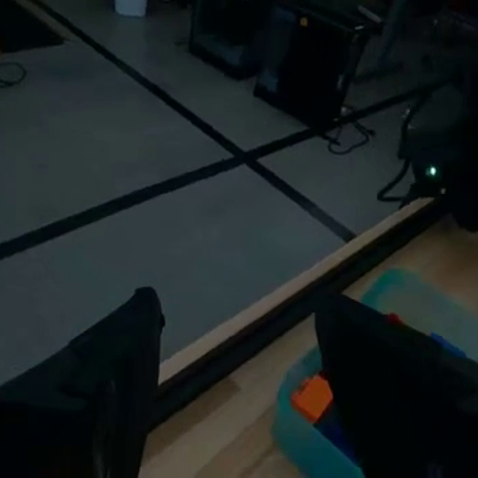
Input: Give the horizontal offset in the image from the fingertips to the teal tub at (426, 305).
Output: Right 0.18 m.
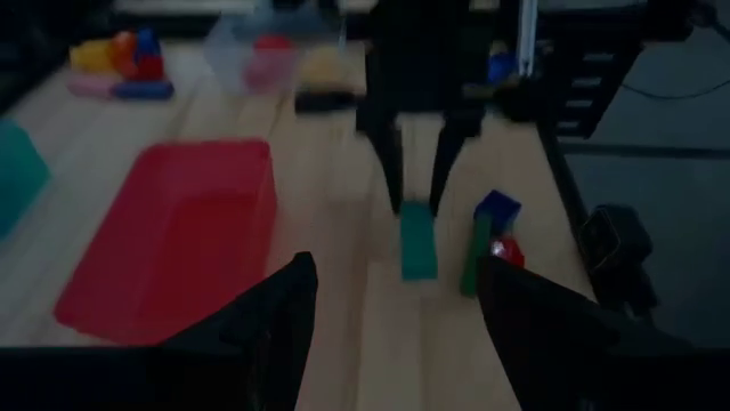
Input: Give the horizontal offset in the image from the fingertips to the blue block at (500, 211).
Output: Right 0.11 m.
